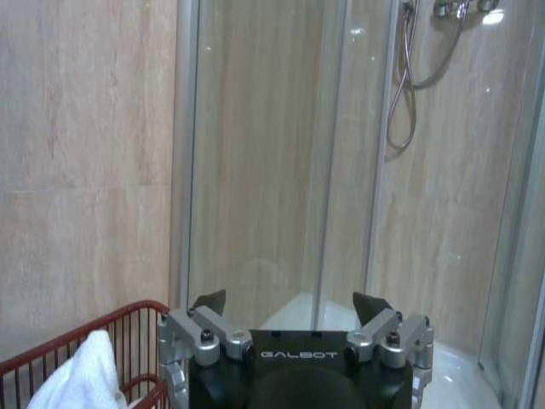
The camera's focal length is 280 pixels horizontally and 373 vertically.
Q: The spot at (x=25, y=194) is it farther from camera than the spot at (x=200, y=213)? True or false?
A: False.
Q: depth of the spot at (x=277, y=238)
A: ~71.7 cm.
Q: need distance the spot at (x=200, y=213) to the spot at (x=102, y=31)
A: ~32.5 cm.
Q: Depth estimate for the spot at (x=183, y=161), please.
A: ~62.7 cm.
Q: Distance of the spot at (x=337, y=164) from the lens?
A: ~67.9 cm.
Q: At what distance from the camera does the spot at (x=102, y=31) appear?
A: ~46.4 cm.
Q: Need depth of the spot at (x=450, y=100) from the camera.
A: ~105.0 cm.
